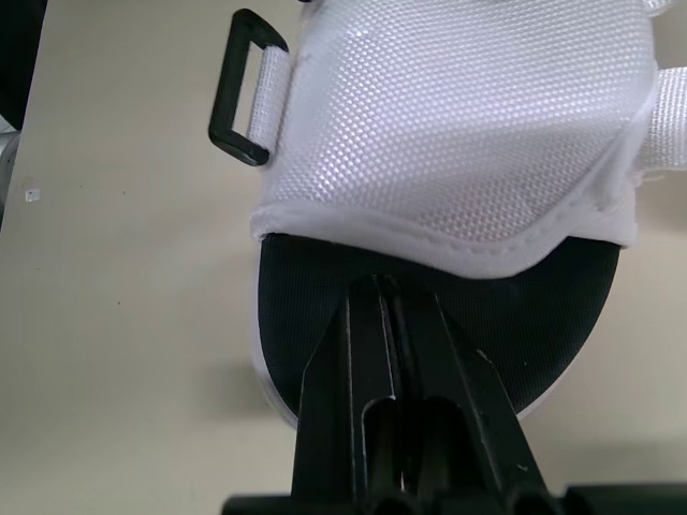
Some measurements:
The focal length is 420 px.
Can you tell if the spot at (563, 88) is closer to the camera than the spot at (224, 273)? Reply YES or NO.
YES
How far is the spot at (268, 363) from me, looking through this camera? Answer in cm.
Its depth is about 10.8 cm.
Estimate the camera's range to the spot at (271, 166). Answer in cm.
That's 9.6 cm.
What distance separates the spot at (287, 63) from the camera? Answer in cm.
9.9 cm.
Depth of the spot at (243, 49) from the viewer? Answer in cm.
9.6 cm from the camera.
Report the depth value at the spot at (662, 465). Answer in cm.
It's roughly 10.9 cm from the lens.
